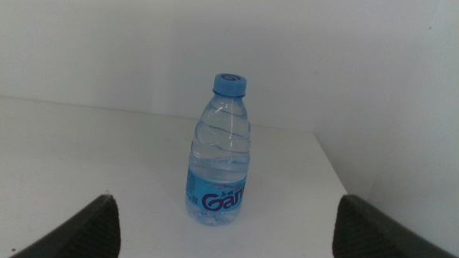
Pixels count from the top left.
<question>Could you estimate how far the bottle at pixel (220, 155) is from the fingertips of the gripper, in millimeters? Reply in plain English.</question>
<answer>Straight-line range from the fingertips to the bottle at pixel (220, 155): 235 millimeters.</answer>
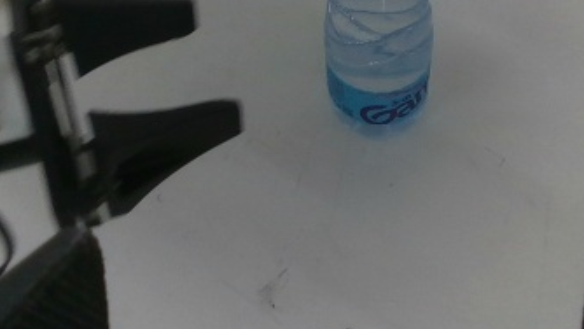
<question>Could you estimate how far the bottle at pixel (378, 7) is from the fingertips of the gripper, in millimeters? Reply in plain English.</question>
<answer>Straight-line range from the fingertips to the bottle at pixel (378, 7): 312 millimeters.</answer>
